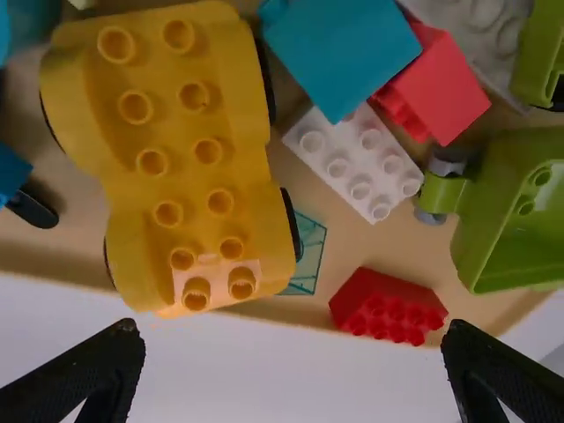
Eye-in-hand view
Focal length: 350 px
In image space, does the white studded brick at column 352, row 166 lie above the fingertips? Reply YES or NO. YES
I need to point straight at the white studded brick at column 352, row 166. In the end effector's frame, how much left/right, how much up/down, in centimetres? 2.5cm to the right / 2.9cm up
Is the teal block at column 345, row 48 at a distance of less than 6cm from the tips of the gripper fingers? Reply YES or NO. NO
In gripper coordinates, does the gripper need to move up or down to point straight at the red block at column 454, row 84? up
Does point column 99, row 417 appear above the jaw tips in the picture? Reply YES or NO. NO
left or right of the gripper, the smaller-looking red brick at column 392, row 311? right
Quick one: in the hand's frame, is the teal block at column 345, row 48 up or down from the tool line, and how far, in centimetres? 7.2cm up
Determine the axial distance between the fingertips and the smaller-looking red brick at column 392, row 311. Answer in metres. 0.075m
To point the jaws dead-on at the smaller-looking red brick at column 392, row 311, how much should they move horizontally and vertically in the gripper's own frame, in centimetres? 5.6cm to the right / 5.7cm down
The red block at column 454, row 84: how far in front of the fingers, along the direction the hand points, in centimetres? 4.1cm
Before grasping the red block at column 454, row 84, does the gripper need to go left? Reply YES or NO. NO
